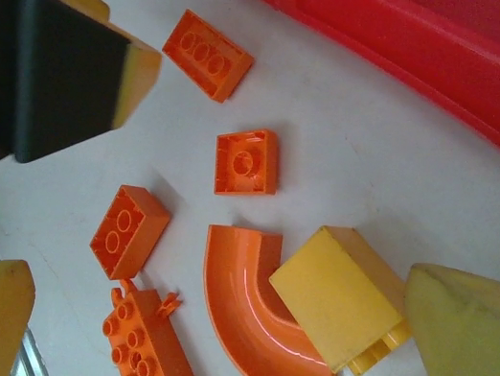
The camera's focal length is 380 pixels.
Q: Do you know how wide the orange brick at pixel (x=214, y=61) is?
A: 3 cm
